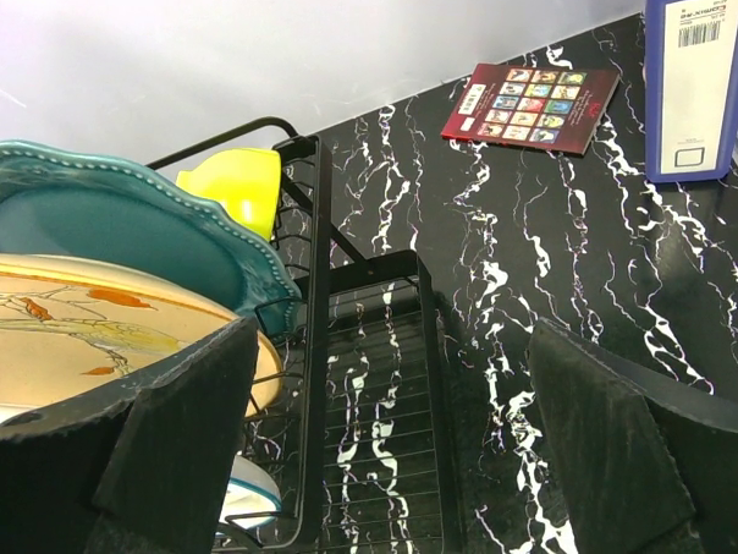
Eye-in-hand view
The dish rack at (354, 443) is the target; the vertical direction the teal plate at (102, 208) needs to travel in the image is down.
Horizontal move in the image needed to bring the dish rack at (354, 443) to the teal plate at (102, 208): left.
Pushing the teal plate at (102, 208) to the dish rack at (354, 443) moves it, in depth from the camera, farther
